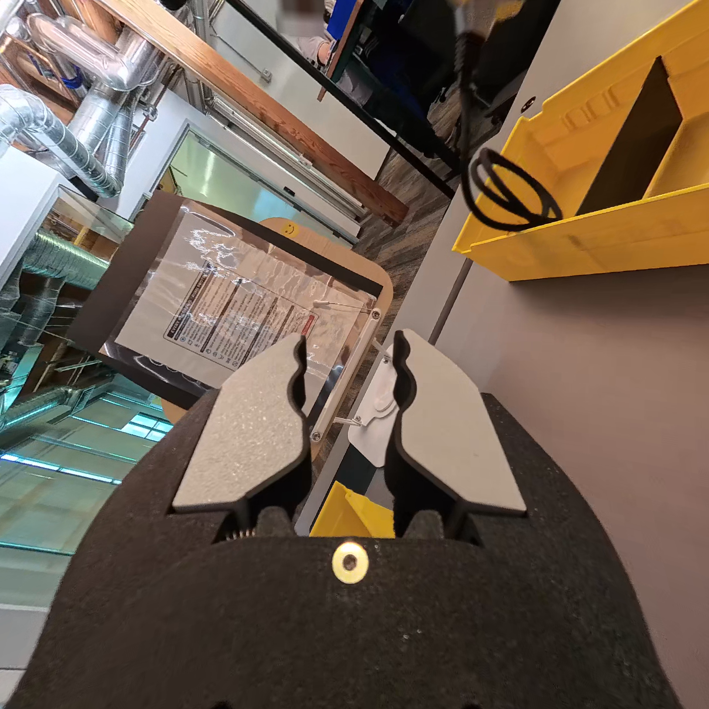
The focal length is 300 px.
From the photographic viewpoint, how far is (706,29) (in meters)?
0.262

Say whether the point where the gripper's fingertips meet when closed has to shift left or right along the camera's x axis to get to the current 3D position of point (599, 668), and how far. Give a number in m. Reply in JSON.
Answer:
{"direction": "right", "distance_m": 0.034}

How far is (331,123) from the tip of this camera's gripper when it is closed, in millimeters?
5666

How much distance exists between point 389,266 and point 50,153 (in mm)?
2916

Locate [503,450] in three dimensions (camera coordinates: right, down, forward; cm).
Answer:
(3.7, 2.4, 7.4)

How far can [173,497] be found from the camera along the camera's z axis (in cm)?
6.2

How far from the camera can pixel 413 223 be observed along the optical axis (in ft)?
9.197

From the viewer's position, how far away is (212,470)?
68 millimetres

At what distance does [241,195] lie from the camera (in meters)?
4.159

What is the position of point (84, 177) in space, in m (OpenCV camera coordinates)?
(-2.218, -1.454, 2.443)

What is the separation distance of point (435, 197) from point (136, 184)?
3163 millimetres

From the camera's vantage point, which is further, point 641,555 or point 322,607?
point 641,555

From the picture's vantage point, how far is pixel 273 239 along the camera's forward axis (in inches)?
17.34

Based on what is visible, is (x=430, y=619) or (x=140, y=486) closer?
(x=430, y=619)

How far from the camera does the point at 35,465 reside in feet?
13.389

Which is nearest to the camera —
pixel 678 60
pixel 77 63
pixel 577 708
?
pixel 577 708

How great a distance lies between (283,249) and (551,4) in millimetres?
1389

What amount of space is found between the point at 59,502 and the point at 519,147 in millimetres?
5482

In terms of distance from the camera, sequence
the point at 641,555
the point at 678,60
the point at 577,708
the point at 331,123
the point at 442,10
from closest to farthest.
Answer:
the point at 577,708 → the point at 641,555 → the point at 678,60 → the point at 442,10 → the point at 331,123

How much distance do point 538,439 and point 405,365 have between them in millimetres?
274

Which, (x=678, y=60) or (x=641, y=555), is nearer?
(x=641, y=555)

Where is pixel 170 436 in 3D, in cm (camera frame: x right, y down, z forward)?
(-4.7, 2.1, 7.6)

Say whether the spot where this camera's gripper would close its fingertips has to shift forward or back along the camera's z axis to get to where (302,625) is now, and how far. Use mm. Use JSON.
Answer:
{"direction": "back", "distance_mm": 101}

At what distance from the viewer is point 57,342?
14.838 feet

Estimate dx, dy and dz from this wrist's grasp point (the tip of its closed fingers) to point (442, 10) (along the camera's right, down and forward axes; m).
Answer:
(0.299, -1.155, 0.861)

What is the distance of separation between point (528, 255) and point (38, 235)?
4.131 metres

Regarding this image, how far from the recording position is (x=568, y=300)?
13.58 inches
